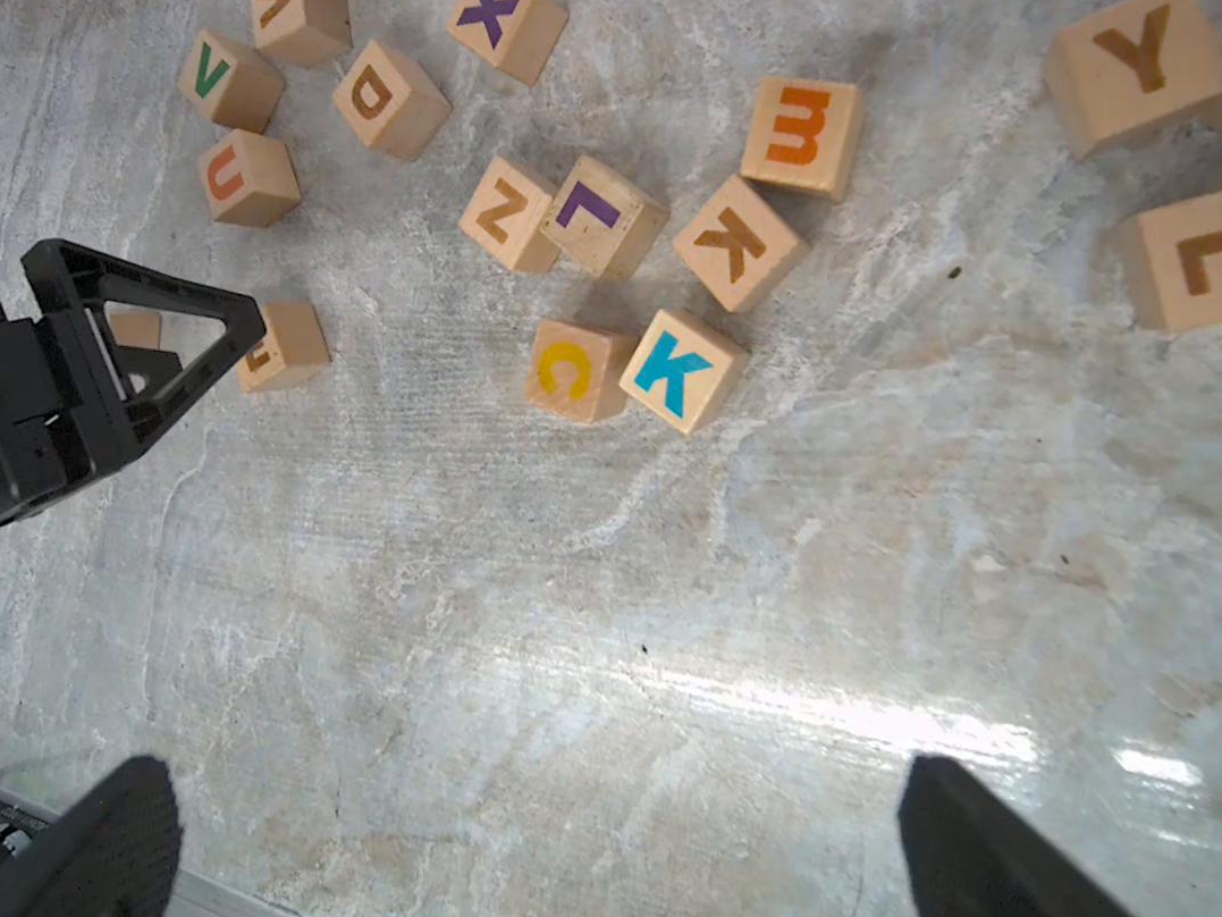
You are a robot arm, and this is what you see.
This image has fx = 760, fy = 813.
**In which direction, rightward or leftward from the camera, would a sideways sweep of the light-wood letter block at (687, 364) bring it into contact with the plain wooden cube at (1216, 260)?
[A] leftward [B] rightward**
B

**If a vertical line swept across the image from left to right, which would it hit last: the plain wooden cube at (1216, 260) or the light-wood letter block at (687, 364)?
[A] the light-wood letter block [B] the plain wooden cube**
B

